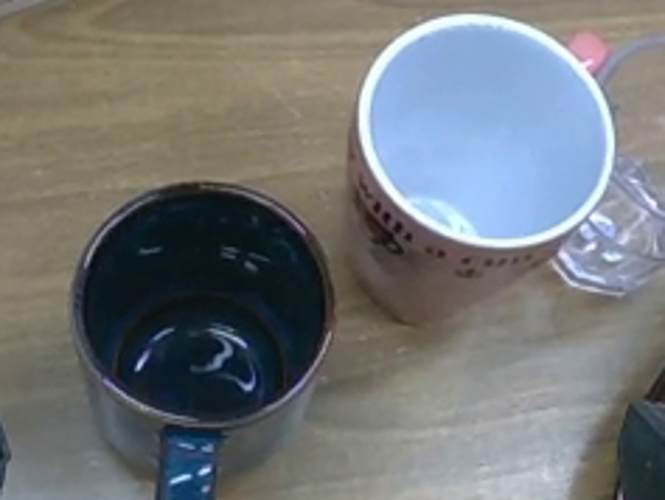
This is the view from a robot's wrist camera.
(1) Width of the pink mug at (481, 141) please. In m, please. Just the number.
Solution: 0.069
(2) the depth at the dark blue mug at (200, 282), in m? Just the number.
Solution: 0.314
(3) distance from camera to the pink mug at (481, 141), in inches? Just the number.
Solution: 13.2
